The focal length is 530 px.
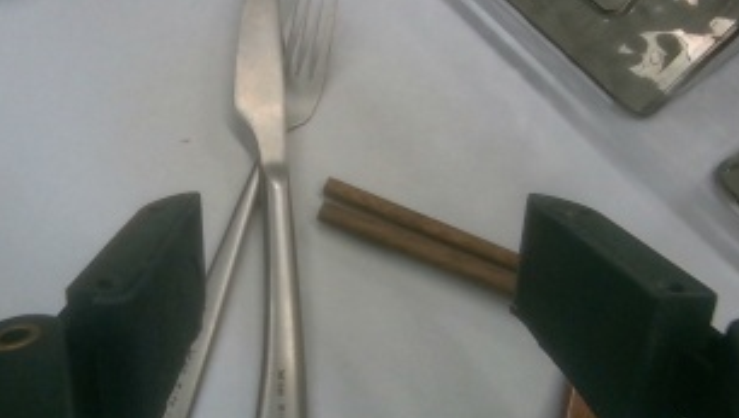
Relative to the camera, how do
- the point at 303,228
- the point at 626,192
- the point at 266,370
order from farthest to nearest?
1. the point at 626,192
2. the point at 303,228
3. the point at 266,370

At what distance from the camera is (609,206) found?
0.218 m

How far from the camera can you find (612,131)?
0.233 meters

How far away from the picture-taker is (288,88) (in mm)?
217

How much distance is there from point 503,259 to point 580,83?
9.9cm

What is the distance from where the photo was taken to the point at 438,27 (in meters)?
0.246

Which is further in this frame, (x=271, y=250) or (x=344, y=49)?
(x=344, y=49)

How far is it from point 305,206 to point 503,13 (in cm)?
13.7

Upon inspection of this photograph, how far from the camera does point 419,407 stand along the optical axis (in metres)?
0.179

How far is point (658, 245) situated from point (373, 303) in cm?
11.3

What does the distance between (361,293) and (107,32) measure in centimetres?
16.4

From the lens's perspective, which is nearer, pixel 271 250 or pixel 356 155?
pixel 271 250

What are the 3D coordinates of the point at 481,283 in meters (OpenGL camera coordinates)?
(0.039, -0.026, -0.192)

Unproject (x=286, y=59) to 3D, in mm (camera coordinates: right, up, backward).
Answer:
(-36, 64, -220)

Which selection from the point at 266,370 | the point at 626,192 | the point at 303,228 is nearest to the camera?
the point at 266,370

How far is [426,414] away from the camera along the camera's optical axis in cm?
17.9

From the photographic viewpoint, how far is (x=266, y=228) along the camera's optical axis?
19.1cm

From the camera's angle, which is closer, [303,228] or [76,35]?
[303,228]

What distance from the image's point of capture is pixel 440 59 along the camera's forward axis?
0.239 m

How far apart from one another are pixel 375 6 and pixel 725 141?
0.162 metres

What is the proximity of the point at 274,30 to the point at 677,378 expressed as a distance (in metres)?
0.193

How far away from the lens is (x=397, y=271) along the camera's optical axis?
0.646 feet

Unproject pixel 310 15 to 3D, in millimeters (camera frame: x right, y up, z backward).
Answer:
(-28, 91, -241)
